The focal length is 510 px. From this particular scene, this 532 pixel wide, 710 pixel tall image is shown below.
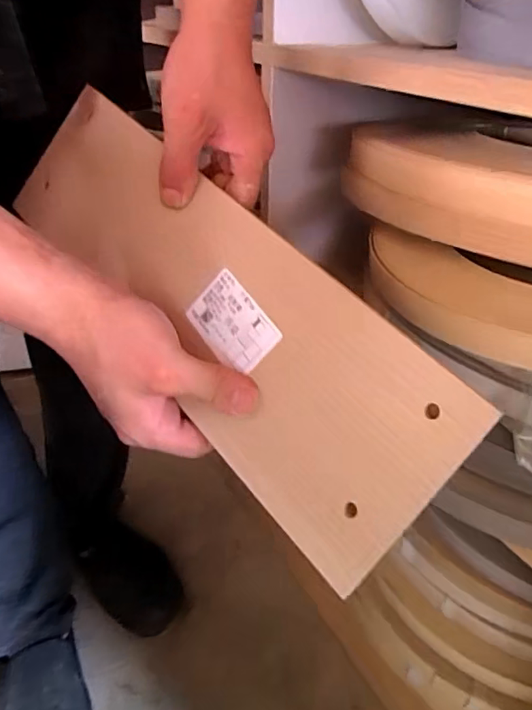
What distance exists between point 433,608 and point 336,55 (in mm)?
509

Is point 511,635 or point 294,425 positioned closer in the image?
point 294,425

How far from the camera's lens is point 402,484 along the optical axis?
0.252m

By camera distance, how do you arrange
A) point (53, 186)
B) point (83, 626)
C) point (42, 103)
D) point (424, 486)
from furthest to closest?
1. point (83, 626)
2. point (53, 186)
3. point (42, 103)
4. point (424, 486)

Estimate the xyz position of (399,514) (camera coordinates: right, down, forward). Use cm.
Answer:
(6.5, 7.5, 25.4)

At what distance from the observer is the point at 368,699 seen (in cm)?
64.0

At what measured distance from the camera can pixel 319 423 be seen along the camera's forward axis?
27.1cm

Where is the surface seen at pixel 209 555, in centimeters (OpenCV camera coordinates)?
(-8.0, 28.8, 79.5)

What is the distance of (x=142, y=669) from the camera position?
0.670 meters

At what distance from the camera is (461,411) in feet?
0.790

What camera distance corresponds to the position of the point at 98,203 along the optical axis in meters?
0.371

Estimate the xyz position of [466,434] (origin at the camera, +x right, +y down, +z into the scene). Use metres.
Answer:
(0.094, 0.035, 0.239)

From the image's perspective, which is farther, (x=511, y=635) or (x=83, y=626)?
(x=83, y=626)

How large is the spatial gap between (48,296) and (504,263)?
256mm

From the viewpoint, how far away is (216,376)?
0.282 meters

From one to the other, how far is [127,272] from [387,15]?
30.3 centimetres

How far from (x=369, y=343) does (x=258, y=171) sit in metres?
0.142

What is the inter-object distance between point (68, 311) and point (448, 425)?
7.65 inches

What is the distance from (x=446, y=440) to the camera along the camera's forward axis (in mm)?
243

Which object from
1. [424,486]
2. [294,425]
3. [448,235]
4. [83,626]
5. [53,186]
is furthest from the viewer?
[83,626]

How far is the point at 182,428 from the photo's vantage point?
0.312 meters

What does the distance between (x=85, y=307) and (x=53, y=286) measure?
0.018 m

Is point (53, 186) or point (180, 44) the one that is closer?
point (180, 44)
